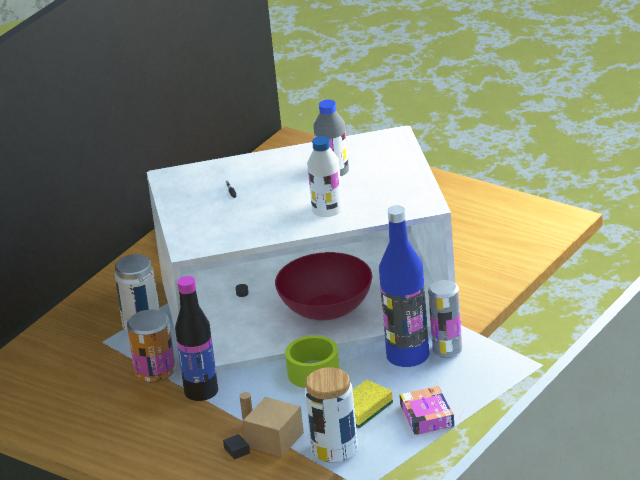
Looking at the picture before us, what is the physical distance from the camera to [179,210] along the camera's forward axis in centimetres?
432.0

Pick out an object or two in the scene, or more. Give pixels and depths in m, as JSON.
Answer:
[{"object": "bottle", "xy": [324, 179], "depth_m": 4.218}, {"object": "can", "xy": [445, 318], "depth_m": 4.241}]

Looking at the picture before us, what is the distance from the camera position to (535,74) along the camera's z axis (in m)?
6.970

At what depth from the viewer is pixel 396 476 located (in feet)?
17.979

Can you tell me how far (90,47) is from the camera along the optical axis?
14.628 feet

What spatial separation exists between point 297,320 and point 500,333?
1581 mm

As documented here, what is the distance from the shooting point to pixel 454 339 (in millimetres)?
4269

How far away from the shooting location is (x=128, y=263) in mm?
4387

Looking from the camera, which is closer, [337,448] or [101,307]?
[337,448]

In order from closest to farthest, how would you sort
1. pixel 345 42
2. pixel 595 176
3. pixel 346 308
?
pixel 346 308 → pixel 595 176 → pixel 345 42

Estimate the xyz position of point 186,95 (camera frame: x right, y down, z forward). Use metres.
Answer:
(-0.258, -0.280, 4.744)

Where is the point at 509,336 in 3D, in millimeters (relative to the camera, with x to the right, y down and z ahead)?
(456, 232, 5898)

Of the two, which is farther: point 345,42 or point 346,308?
point 345,42

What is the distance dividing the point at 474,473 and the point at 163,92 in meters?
1.192

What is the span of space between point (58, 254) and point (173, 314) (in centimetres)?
27.9

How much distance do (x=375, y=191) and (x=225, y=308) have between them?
1.214 ft

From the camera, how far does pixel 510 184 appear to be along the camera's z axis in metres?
6.481

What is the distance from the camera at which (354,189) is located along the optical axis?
14.203 feet
